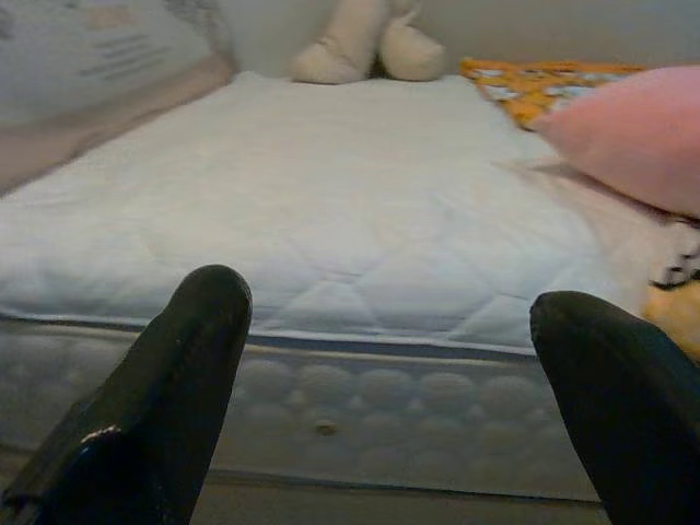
Depth check: is point (443, 452) in front of point (125, 90) from the camera's point of view? yes
the camera and point (543, 219) more than 1 m apart? no
which of point (560, 327) and point (85, 246) does the camera see from farther away
Tell me briefly. It would be point (85, 246).
dist point (543, 219) to point (443, 452)? Tell me briefly. They're about 0.303 m apart.
depth from camera for point (517, 272)
Tell me briefly. I'd estimate 0.469 m.
Depth estimate for point (376, 179), please. Tell me briefly. It's about 0.663 m away.
Determine the distance from point (85, 246) to point (517, 272). Tell me briefly. Around 0.494 m, point to point.
